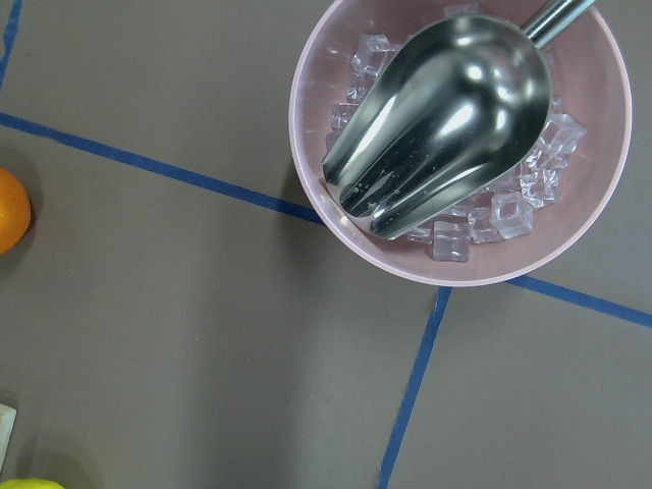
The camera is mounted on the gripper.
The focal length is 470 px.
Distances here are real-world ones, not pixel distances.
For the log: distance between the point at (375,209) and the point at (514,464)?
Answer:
approximately 10 inches
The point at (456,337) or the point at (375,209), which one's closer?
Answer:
the point at (375,209)
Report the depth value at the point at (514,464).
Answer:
approximately 15 inches
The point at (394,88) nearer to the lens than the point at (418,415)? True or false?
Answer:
true
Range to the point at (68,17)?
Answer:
approximately 15 inches
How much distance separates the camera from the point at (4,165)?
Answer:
approximately 15 inches
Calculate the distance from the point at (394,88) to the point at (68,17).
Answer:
approximately 11 inches
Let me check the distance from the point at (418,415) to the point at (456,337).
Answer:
approximately 3 inches
